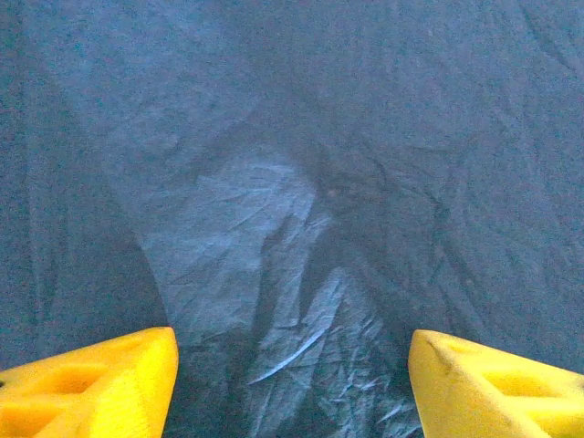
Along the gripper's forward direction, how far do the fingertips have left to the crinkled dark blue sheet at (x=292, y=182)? 0.9 in
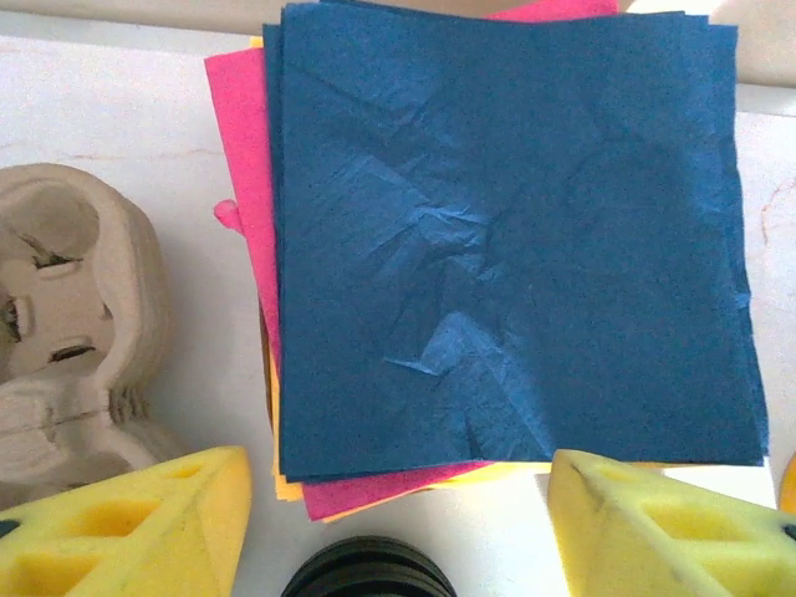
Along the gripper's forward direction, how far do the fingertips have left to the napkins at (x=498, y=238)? 5.1 in
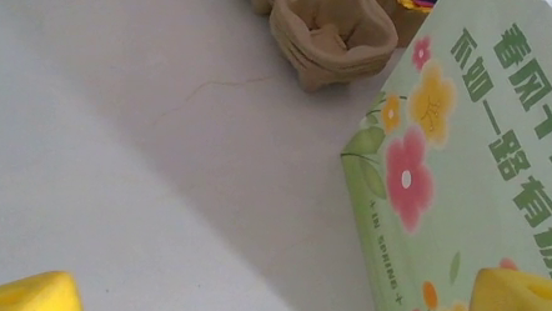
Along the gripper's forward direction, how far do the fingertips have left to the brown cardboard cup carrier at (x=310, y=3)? 15.7 in
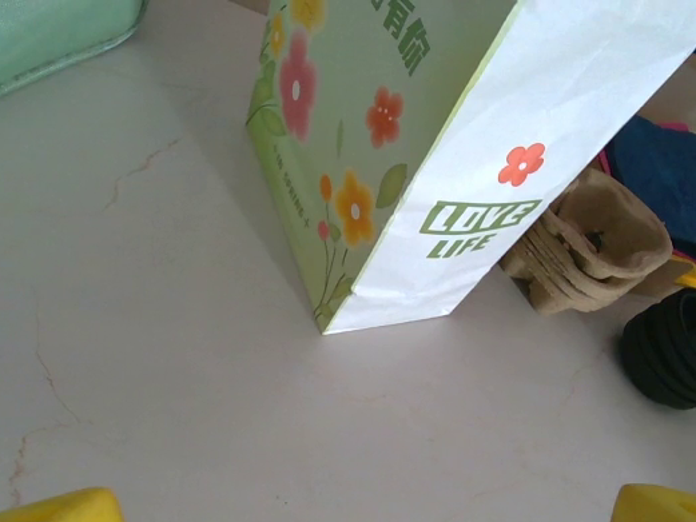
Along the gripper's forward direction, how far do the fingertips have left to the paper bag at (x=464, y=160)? 7.1 in
